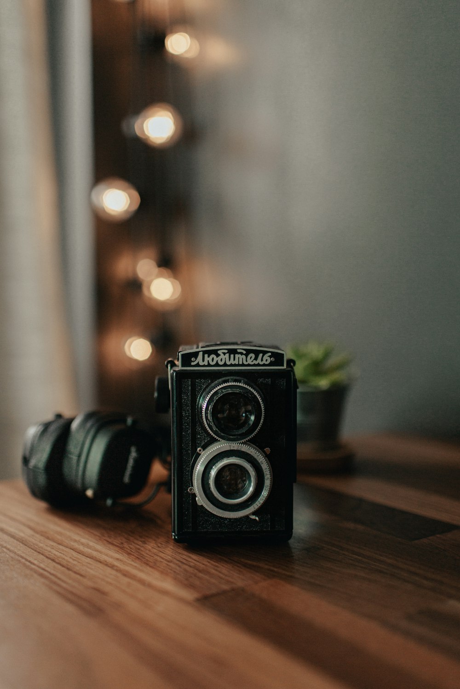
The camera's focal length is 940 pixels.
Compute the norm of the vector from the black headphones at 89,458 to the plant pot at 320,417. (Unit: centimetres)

23.2 centimetres.

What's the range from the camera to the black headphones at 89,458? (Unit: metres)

0.691 metres.

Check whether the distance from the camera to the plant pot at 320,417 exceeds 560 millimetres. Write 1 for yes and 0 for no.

1

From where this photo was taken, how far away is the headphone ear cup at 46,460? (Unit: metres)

0.698 metres.

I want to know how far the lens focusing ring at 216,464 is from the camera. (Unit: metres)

0.631 metres.

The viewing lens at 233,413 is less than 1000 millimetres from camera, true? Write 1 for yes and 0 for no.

1

